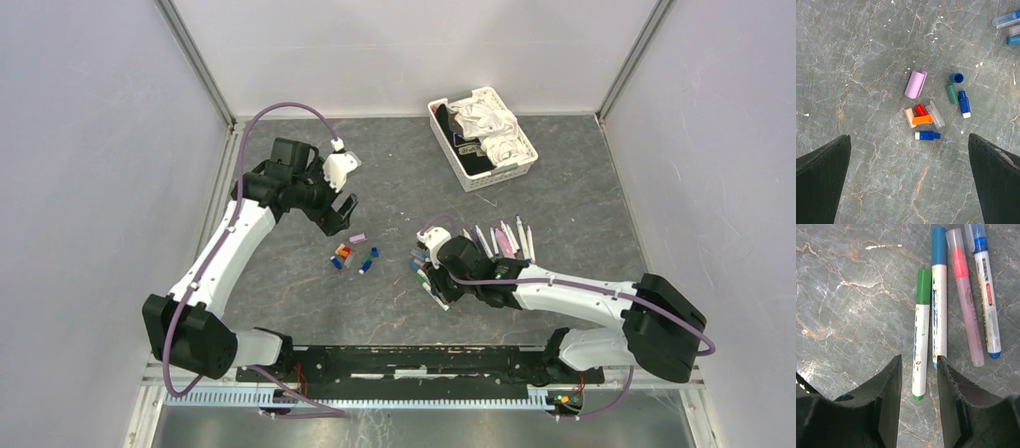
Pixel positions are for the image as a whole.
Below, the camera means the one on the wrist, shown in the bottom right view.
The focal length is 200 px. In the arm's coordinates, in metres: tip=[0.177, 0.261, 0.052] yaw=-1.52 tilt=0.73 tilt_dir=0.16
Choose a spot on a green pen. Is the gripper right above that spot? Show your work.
Green pen: at (922, 317)
Going straight down, the gripper lands at: (923, 348)
Gap right in the image ≈ -0.002 m
Gap up in the image ≈ 0.029 m
Image right, in the arm's axes = (cos(yaw), sin(yaw)) = (cos(-1.52), sin(-1.52)) = (0.051, -0.999)
Image up, in the arm's axes = (-sin(yaw), cos(yaw)) = (0.999, 0.051)
Move = gap right × image right + gap up × image up = -0.002 × (0.051, -0.999) + 0.029 × (0.999, 0.051) = (0.029, 0.003) m
New position = tip + move = (0.177, 0.261) + (0.029, 0.003) = (0.206, 0.264) m
Length of the move = √(0.029² + 0.003²) = 0.029 m
Lined up (within 0.02 m)? 0.029 ≥ 0.02, so no
